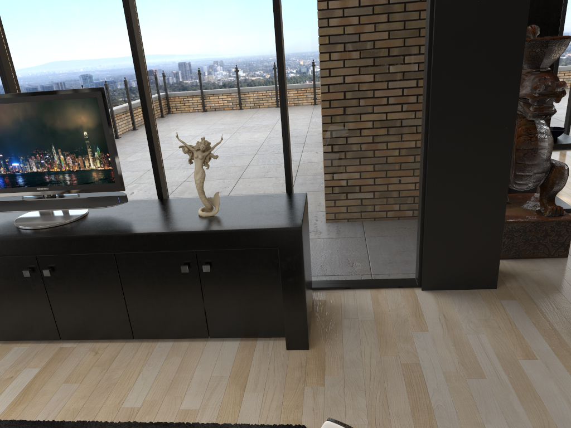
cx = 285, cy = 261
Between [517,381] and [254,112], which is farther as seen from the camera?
[254,112]

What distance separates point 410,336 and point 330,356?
0.50 m

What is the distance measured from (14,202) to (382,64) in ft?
7.55

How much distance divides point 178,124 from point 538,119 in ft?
8.01

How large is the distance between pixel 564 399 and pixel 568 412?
0.09m

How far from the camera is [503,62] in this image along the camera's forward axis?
272 cm

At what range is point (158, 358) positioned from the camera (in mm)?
2811

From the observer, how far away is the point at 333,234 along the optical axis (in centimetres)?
332

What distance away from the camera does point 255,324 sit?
2839 mm

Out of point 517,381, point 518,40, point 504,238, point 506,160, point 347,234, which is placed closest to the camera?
point 517,381

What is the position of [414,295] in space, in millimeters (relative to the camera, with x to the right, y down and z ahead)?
(860, 226, 3278)

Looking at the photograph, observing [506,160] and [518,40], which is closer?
[518,40]

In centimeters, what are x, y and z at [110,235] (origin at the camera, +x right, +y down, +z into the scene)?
(-92, -14, 259)

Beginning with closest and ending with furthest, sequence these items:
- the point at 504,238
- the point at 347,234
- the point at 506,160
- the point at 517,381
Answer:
the point at 517,381, the point at 506,160, the point at 347,234, the point at 504,238

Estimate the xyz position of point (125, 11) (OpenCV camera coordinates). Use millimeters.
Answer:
(-914, -1429, 2815)

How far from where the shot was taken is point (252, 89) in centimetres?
298

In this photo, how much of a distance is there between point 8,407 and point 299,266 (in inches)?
64.8

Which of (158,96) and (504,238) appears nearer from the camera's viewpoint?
(158,96)

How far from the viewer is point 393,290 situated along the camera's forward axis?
336cm

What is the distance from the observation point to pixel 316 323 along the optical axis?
3.04 m

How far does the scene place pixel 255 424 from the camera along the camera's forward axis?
223 centimetres

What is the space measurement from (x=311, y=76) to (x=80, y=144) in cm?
138

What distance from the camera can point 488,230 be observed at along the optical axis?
3114 millimetres
